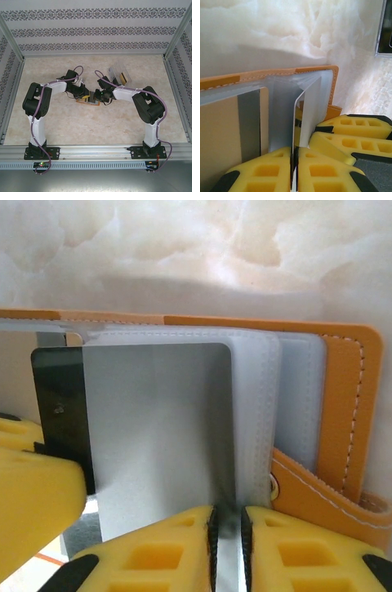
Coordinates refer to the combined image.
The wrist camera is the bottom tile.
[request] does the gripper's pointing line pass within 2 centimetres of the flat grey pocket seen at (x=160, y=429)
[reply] nope
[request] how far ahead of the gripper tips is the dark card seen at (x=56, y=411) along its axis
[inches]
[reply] approx. 0.5 inches
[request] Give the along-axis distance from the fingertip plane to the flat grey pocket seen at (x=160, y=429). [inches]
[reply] approx. 0.3 inches
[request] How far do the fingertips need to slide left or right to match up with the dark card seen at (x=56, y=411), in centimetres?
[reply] 5.0 centimetres to the left
